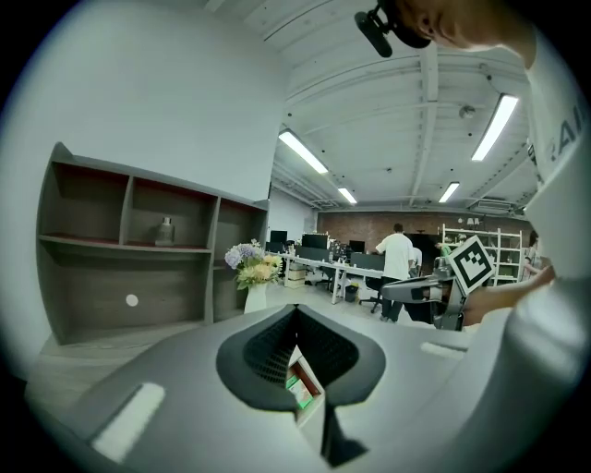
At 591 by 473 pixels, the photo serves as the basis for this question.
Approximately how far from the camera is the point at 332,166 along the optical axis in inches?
113.66

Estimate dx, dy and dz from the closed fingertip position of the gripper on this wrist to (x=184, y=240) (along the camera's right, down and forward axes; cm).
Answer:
(-44.9, -3.5, 36.7)

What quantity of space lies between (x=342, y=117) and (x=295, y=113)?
2.144 ft

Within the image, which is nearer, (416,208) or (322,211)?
(416,208)

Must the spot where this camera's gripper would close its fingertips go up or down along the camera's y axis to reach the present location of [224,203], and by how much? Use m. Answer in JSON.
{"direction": "up", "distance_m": 0.197}

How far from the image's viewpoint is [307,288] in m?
3.18

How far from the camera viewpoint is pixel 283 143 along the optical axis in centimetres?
224.9

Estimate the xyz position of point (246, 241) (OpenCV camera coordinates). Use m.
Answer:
(-0.255, 0.029, 0.723)

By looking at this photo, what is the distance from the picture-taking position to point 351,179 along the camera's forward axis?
3.36m

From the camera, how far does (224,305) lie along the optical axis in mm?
624

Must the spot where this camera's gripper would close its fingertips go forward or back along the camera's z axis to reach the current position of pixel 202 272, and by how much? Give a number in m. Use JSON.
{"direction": "forward", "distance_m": 0.413}

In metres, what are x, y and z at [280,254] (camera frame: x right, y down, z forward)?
(-0.327, 0.443, 3.316)

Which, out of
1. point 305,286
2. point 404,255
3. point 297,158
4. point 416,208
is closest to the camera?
point 404,255

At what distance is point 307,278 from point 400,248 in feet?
9.40

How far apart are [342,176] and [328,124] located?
6.035ft

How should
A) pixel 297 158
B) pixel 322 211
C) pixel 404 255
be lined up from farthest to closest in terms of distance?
1. pixel 322 211
2. pixel 297 158
3. pixel 404 255

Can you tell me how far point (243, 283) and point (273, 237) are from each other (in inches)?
126.73

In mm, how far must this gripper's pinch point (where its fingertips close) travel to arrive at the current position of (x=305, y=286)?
3451

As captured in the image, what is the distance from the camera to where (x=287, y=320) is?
0.299ft

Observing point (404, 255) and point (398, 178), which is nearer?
point (404, 255)

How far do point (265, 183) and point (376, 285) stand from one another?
2282mm

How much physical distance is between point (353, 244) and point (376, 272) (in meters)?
2.93

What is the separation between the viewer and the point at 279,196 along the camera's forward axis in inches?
171.10

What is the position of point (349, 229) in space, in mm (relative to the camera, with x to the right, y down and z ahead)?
(2094, -248, 5029)

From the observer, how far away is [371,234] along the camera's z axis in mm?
4607

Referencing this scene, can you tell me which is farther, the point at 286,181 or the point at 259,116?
the point at 286,181

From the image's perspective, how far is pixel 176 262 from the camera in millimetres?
455
